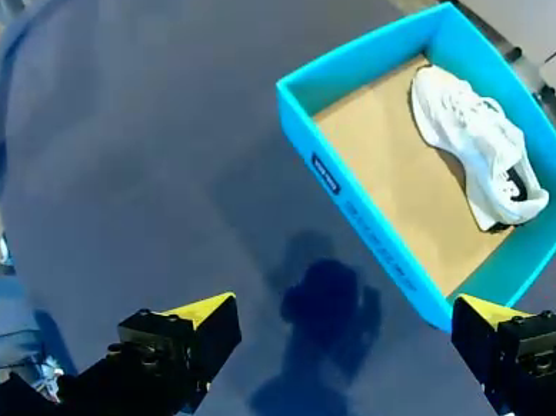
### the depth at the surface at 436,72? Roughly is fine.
Roughly 0.37 m

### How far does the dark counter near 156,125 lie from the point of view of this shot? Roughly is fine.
Roughly 0.47 m

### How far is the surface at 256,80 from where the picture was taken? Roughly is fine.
Roughly 0.47 m

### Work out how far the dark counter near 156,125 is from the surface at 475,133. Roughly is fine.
Roughly 0.49 m

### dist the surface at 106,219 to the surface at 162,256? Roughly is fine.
Roughly 0.13 m

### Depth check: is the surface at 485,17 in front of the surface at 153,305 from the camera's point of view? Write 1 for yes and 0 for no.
0

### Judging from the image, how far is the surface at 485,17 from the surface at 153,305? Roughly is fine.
Roughly 1.96 m

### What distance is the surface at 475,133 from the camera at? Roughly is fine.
Roughly 0.33 m

